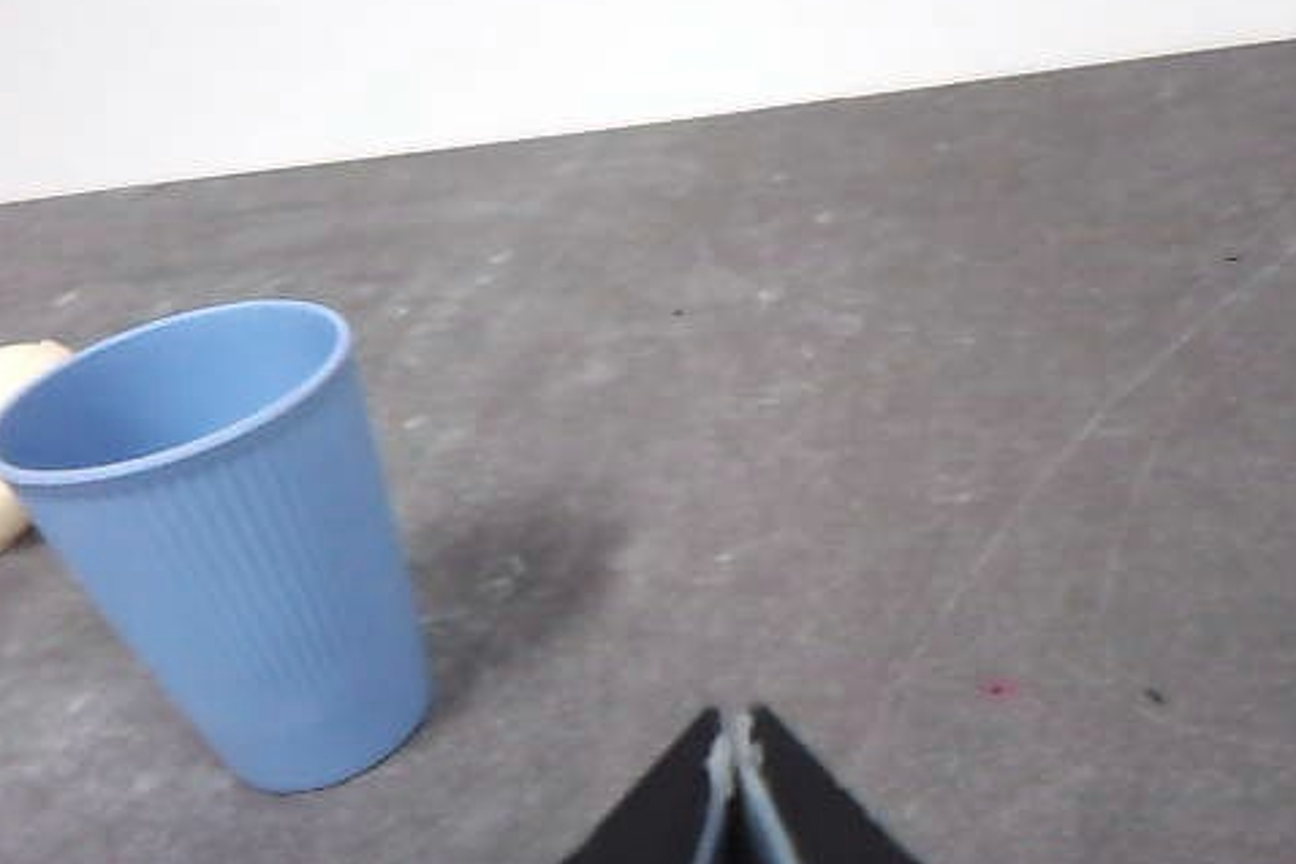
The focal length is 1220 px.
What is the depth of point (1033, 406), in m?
0.412
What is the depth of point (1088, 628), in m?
0.317
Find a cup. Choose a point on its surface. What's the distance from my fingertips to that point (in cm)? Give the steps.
Where the fingertips would meet: pixel (735, 737), depth ≈ 13.4 cm
Cup: pixel (191, 463), depth ≈ 24.5 cm
Ahead = object depth - fingertip depth = 24.5 - 13.4 = 11.1 cm
Right of the fingertips ≈ -10.8 cm
Down from the fingertips ≈ -3.4 cm
Total distance = sqrt(ahead^2 + right^2 + down^2) = sqrt(11.1^2 + (-10.8)^2 + (-3.4)^2) = 15.9 cm
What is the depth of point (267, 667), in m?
0.288
